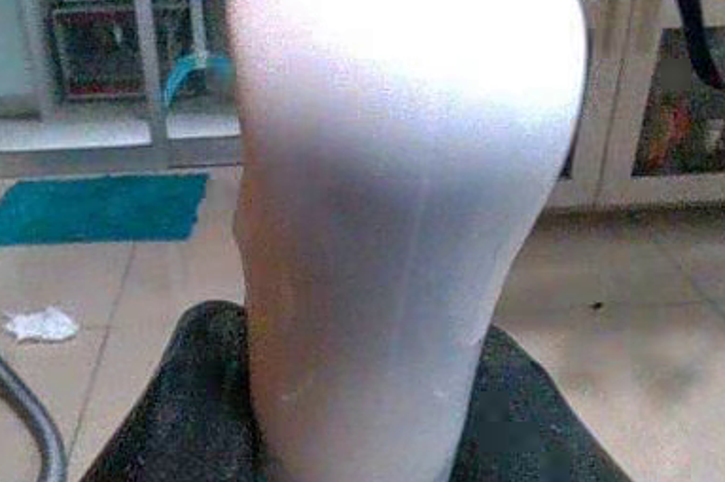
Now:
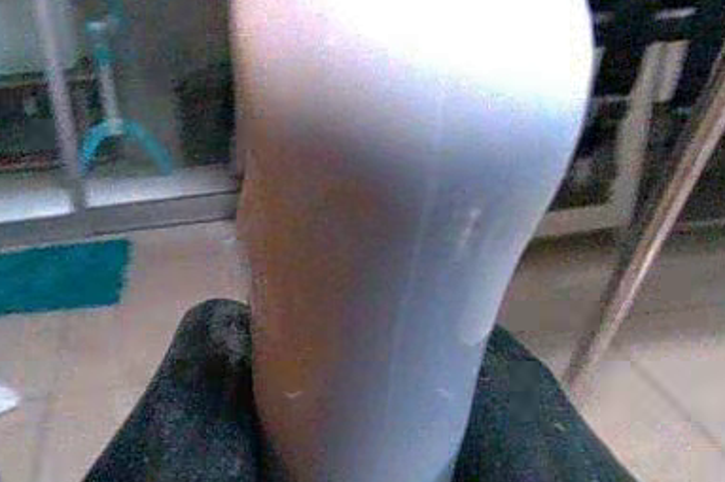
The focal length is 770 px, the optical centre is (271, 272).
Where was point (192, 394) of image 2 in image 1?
on the gripper
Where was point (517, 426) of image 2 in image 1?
on the gripper
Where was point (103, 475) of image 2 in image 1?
on the gripper
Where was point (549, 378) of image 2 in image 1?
on the gripper
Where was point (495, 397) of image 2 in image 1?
on the gripper
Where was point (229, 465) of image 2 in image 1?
on the gripper
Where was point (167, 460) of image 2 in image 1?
on the gripper
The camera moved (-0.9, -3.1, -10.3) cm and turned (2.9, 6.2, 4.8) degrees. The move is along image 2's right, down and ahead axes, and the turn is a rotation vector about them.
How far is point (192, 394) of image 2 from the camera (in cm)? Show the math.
Match in image 1: it moves with the camera, so can't triangulate
Depth ≈ 6.8 cm
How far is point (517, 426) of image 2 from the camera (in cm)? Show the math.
Match in image 1: it moves with the camera, so can't triangulate
Depth ≈ 6.5 cm
